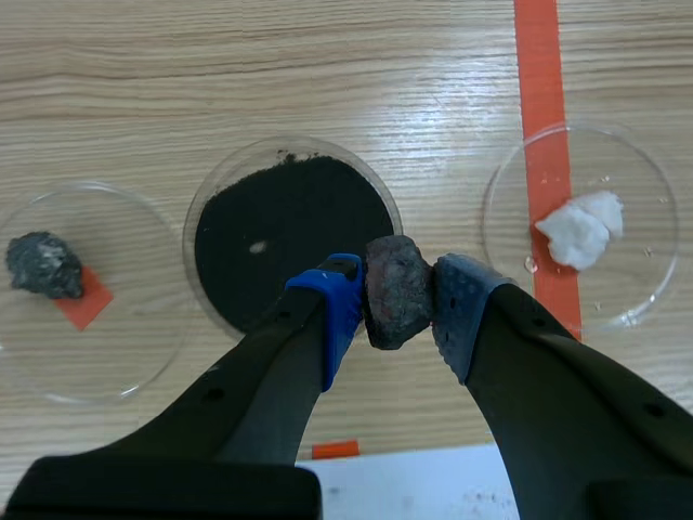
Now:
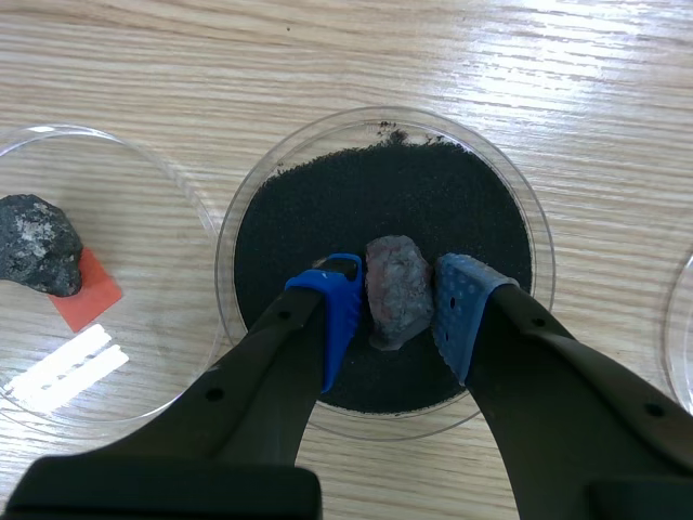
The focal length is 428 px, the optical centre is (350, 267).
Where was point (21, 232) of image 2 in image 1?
[43, 252]
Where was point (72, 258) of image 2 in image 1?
[77, 270]
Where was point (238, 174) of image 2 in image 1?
[188, 197]
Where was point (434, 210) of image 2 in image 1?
[322, 198]
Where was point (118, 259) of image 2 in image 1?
[108, 270]
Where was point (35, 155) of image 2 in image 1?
[42, 208]
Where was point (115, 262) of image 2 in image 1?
[106, 272]
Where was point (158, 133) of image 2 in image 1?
[130, 180]
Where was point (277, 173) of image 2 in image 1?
[216, 193]
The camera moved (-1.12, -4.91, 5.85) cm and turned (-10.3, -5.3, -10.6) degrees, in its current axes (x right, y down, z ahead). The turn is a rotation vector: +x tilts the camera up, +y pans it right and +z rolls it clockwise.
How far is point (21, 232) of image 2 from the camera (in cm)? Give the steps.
Match in image 1: (43, 252)
Lens distortion: small
With the camera's turn undone = (43, 252) rotated by (10.3, 5.3, 10.6) degrees = (105, 125)
Shift in y = 125 - 232 = -107 px
Pixels from centre = 125 - 267 = -142 px
Depth = (focal length * move down - pixels from centre * move ahead) / shift = (428 * (-4.91) - (-142) * 5.85) / (-107) = (-2101.48 - (-830.7)) / (-107) = -1270.78 / (-107) = 11.9 cm
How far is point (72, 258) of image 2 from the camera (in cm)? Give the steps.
Match in image 1: (77, 270)
Lens distortion: small
With the camera's turn undone = (77, 270) rotated by (10.3, 5.3, 10.6) degrees = (135, 149)
Shift in y = 149 - 258 = -109 px
Pixels from centre = 149 - 267 = -118 px
Depth = (focal length * move down - pixels from centre * move ahead) / shift = (428 * (-4.91) - (-118) * 5.85) / (-109) = (-2101.48 - (-690.3)) / (-109) = -1411.18 / (-109) = 12.9 cm
